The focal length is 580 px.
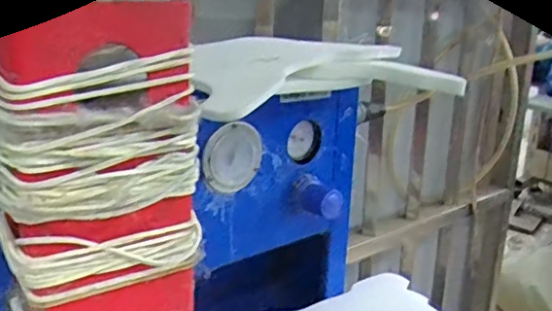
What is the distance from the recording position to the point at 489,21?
891 mm

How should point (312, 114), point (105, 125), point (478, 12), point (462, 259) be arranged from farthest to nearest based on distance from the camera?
point (462, 259)
point (478, 12)
point (312, 114)
point (105, 125)

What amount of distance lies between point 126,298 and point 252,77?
247 millimetres

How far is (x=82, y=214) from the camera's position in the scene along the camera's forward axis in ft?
0.554

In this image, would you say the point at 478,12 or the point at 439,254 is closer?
the point at 478,12

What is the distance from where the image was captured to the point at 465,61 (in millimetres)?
896

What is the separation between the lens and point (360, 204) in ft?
2.803

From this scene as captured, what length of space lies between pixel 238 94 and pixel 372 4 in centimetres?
40.1

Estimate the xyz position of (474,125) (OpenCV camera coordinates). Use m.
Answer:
(0.328, -0.049, 0.951)

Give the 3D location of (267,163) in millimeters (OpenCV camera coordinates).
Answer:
(-7, 7, 493)

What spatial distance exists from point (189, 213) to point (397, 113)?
658mm

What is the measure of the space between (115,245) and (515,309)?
6.642 ft

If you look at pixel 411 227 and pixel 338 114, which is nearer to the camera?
pixel 338 114

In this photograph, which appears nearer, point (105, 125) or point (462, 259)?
point (105, 125)

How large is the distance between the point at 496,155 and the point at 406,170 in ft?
0.607

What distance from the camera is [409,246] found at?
920 mm

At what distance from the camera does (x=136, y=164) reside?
18.7cm

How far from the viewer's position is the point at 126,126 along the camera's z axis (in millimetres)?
178

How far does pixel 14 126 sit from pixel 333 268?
0.458 metres

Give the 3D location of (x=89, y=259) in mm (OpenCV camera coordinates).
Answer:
(-60, 33, 185)

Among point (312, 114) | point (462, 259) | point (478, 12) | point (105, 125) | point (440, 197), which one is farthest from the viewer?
point (462, 259)

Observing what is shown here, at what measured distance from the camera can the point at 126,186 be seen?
182 mm

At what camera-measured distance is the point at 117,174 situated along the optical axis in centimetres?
18.2
